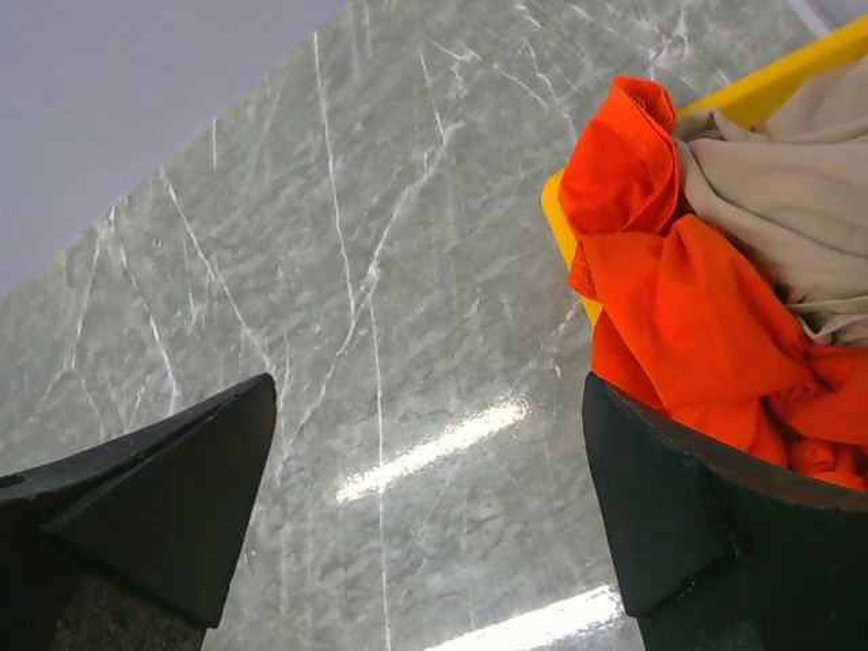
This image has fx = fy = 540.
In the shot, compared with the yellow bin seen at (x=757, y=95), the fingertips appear lower.
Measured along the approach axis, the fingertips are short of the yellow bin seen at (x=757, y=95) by 8.8 inches.
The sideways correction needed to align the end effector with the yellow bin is 7.4 inches to the right.
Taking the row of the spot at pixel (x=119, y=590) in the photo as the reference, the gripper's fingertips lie above it.
